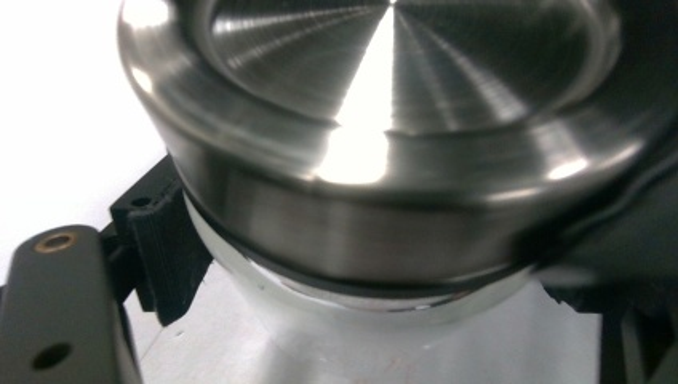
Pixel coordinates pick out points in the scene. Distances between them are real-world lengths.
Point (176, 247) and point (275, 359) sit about 0.106 m from each other.
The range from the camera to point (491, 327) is 0.178 m.
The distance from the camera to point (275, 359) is 0.162 m.
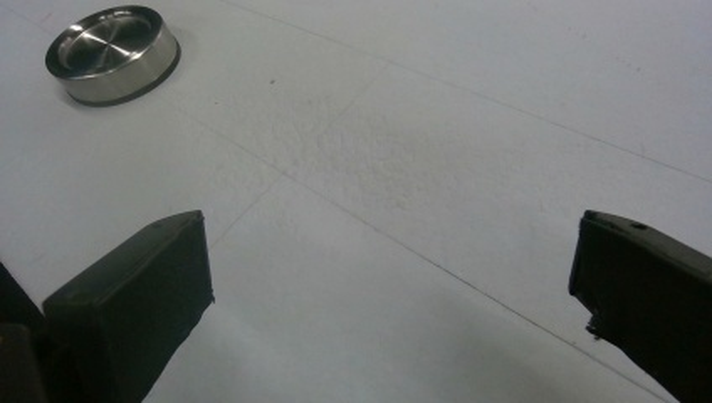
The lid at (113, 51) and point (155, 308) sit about 0.213 m from each other.
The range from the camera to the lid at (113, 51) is 0.214 m.
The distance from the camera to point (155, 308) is 0.066 m.
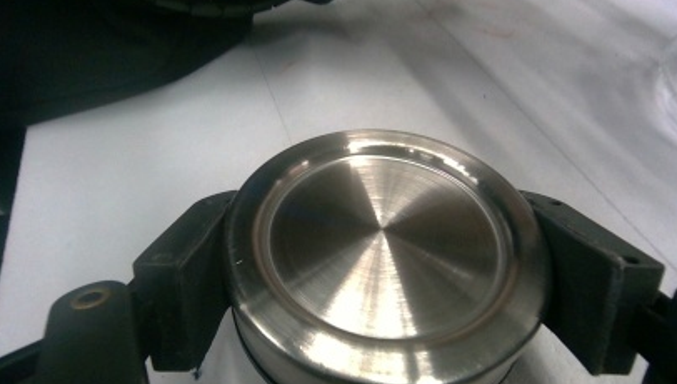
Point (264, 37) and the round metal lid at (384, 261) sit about 0.153 m from each other.
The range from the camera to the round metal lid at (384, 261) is 0.071 m.
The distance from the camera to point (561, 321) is 0.074 m.
